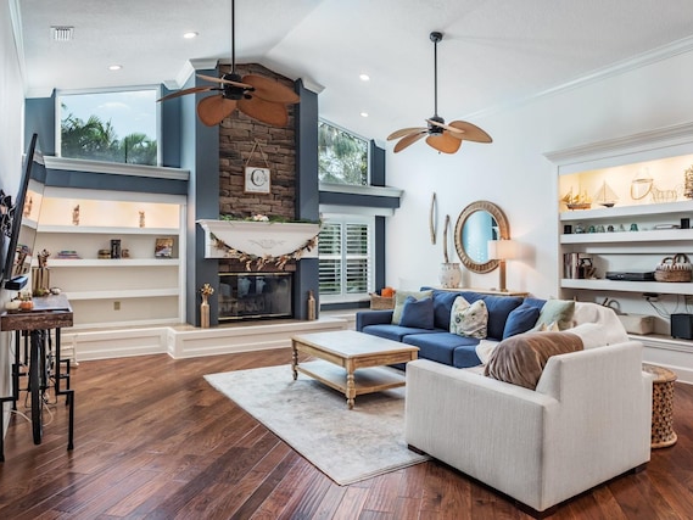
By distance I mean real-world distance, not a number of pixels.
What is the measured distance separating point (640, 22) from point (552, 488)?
4.40 metres

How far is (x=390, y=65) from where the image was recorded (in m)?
6.41

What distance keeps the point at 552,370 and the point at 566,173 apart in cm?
412

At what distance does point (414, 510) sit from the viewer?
8.18 ft

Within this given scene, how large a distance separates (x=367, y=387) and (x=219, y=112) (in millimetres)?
2542

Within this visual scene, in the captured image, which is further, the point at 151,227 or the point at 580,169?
the point at 151,227

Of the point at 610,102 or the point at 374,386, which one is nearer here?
the point at 374,386

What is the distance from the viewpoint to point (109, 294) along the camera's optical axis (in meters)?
6.82

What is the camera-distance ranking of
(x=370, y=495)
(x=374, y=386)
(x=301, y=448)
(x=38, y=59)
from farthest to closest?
(x=38, y=59)
(x=374, y=386)
(x=301, y=448)
(x=370, y=495)

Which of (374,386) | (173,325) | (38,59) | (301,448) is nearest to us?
(301,448)

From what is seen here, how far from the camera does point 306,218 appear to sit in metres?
7.41

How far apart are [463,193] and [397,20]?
2.91 metres

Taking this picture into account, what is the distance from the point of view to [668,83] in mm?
5052

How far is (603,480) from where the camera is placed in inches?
106

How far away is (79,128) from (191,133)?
59.0 inches

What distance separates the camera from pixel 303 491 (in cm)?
274

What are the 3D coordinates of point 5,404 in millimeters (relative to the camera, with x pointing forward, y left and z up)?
(3700, 2436, -1036)

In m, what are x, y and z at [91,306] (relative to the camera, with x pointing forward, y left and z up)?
(6.90, 3.40, -0.62)

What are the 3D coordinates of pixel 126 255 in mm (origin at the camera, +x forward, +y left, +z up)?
(7127, 3051, 67)

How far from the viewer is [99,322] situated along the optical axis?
6.93m

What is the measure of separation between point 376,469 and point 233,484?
814mm

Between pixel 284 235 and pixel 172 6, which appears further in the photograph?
pixel 284 235

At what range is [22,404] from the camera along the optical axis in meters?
4.29
